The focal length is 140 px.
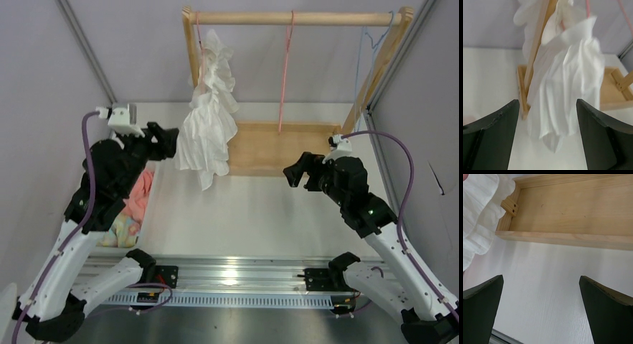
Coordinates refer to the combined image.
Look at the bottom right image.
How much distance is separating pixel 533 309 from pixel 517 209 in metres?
0.352

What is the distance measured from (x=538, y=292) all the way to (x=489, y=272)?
22.5 centimetres

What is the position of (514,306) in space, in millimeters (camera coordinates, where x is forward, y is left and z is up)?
(424, 103, -148)

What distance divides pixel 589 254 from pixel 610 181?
0.733 ft

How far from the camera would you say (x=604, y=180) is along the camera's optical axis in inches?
16.02

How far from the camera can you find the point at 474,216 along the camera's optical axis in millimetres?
296

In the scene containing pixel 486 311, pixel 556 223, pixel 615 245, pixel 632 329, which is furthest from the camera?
pixel 556 223

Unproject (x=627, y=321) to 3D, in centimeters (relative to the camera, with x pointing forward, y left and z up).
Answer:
(7.1, -4.0, -3.2)

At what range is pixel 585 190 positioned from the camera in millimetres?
429

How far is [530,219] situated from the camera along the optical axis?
489 mm

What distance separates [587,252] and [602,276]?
72mm

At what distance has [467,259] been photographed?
335 mm

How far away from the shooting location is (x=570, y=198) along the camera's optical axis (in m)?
0.444

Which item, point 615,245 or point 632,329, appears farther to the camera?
point 615,245

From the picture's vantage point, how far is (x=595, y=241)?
0.321m

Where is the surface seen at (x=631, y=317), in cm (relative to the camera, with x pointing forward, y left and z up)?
(6.8, -4.0, -2.8)

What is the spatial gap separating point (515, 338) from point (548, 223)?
368 mm

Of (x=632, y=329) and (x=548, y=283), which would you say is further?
(x=548, y=283)

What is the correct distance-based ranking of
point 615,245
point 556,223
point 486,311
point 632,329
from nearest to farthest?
point 632,329
point 486,311
point 615,245
point 556,223

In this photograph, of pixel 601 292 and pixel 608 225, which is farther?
pixel 608 225

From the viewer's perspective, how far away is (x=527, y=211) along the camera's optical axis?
19.83 inches

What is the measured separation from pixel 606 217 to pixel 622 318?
0.360 m

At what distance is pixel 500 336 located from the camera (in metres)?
0.415
